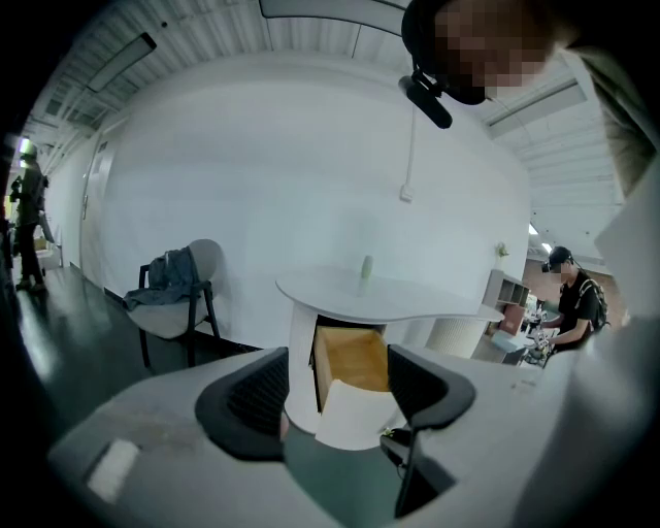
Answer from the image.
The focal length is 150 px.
The camera's distance to the desk at 382,298 is greater than its distance to the point at 327,381 by 215 millimeters.
The camera's distance to the point at 414,165 is greater than its distance to the point at 296,291 by 454 millimeters.
The camera's distance to the point at 410,185 is greater than its distance to the point at 359,345 by 371 millimeters.
The photo places the point at 262,338 at a depth of 974 millimeters.
Straight-line distance, the desk at 382,298 to the point at 414,165: 959 millimeters.
